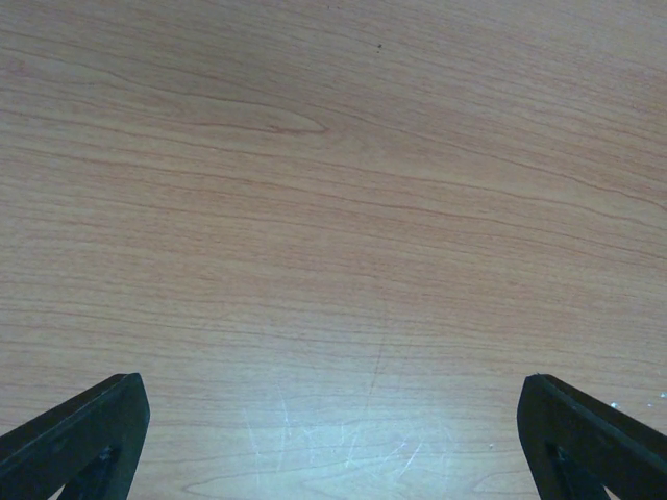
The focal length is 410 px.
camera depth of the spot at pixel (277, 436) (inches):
8.9
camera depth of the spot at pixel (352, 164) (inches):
8.9
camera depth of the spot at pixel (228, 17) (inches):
8.1
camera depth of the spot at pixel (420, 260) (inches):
9.4
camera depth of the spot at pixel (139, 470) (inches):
8.3
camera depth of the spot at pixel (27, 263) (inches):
7.6
